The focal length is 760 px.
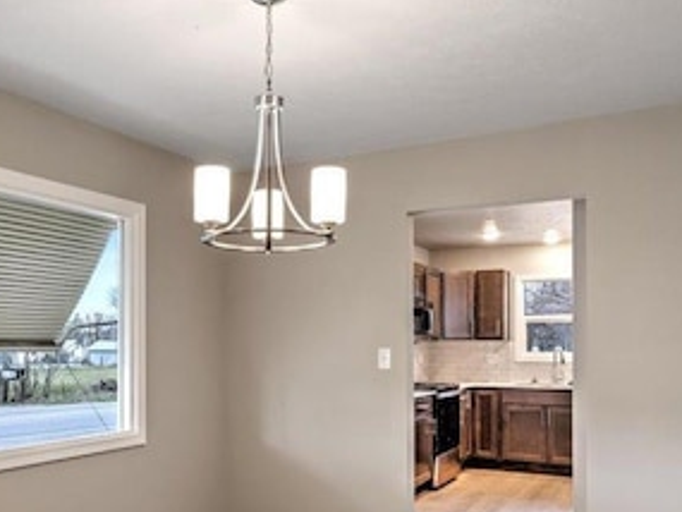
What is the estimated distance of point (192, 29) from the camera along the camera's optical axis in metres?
2.83

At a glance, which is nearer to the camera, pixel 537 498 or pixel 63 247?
pixel 63 247

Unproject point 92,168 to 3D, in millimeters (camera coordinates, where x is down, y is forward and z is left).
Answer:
(-447, 3837, 1287)

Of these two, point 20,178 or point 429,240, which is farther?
point 429,240

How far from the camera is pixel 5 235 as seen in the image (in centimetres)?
343

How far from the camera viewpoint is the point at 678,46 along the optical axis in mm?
3224

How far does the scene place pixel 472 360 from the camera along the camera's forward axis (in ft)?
28.8

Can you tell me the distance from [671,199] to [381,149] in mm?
1524

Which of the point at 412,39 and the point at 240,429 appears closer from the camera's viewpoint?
the point at 412,39

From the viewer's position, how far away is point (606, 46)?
3197 millimetres

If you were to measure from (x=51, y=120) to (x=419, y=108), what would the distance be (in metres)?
1.78

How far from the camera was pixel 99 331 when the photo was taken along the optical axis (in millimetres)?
3994

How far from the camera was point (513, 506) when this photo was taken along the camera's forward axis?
20.2 feet

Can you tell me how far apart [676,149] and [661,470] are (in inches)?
60.5

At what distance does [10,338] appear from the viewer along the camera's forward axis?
3547mm

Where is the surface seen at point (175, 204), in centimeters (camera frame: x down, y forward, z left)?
(-30, 448, 99)

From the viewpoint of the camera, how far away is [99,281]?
4.01 m

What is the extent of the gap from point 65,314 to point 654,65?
9.68 feet

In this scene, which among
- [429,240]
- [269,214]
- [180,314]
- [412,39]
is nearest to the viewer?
[269,214]

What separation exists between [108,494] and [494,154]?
2750 mm

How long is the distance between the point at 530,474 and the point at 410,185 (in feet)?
14.0

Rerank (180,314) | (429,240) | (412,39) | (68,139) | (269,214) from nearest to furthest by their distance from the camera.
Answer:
(269,214)
(412,39)
(68,139)
(180,314)
(429,240)

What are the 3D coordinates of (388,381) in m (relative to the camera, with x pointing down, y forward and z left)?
(0.74, 4.44, -0.27)
